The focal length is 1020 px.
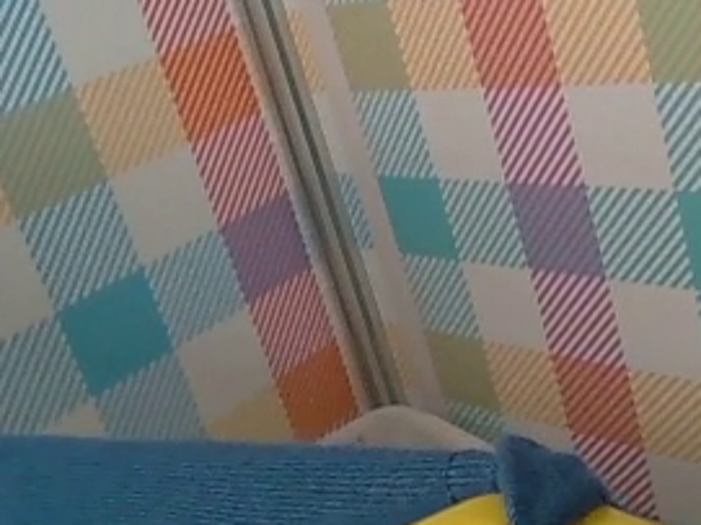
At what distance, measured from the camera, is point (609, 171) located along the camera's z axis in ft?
2.620

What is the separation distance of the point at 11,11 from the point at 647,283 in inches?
22.64

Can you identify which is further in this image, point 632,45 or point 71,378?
point 71,378

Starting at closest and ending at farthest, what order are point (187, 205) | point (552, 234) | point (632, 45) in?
point (632, 45) < point (552, 234) < point (187, 205)

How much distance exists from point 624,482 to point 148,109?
1.850 feet

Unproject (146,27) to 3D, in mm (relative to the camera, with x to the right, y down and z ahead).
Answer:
(-185, -217, 958)

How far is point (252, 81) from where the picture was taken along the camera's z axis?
103.5 centimetres

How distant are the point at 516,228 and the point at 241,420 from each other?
1.164 feet

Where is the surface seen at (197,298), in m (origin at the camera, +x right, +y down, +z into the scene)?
(-0.143, 0.033, 1.023)

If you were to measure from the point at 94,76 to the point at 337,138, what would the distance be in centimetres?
24.2

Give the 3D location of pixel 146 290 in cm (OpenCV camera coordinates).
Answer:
(-18.5, 2.4, 98.8)

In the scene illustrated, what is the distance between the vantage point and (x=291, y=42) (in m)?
1.021

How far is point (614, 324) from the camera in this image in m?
0.872

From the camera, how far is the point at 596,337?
35.27 inches

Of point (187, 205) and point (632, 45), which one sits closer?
point (632, 45)

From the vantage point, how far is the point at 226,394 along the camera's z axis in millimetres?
1057

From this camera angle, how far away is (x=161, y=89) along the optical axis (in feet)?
3.197

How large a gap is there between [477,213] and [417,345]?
0.219m

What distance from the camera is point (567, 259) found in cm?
87.8

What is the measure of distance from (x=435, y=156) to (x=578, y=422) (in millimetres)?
288

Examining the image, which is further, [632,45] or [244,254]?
[244,254]

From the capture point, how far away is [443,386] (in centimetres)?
110.3

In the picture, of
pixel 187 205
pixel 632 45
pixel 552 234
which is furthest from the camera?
pixel 187 205
